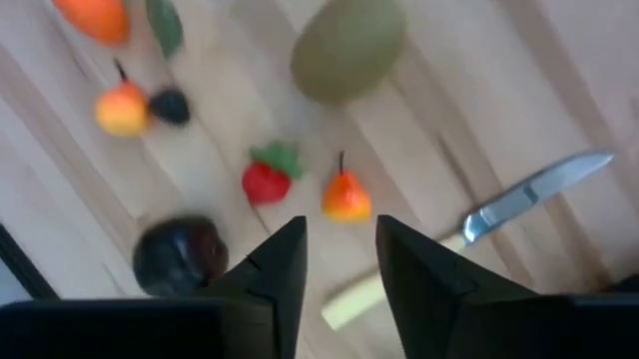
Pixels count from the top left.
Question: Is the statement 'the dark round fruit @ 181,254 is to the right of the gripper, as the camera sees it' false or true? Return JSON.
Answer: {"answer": "false"}

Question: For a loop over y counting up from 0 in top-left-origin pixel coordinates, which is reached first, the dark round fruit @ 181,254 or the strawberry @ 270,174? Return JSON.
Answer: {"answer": "the strawberry"}

